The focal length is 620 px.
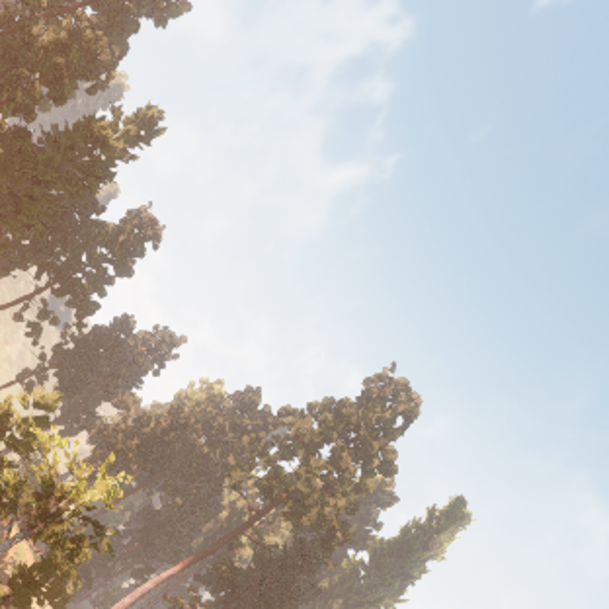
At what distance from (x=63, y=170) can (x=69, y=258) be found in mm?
13268

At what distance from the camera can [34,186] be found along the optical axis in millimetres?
59625

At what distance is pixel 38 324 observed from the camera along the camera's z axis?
70452 mm

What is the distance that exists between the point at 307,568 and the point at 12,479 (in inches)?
1734

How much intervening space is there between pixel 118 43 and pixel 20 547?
5269 centimetres

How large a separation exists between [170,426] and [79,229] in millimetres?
25705

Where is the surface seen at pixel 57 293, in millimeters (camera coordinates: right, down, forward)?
(-27222, -822, 67044)

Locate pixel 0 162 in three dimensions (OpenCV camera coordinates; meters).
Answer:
(-27.00, -12.04, 55.54)

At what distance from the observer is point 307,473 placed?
246ft

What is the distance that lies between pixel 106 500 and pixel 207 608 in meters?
30.5

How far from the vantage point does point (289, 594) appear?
235ft

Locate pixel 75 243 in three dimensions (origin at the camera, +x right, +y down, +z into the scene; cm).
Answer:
(-2540, -628, 6829)

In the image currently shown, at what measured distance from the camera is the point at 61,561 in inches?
2075

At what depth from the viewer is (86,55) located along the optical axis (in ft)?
199

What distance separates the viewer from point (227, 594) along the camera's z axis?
70.6 metres

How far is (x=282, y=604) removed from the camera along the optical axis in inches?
2749

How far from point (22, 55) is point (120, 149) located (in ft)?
37.4

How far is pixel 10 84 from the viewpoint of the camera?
53725 mm
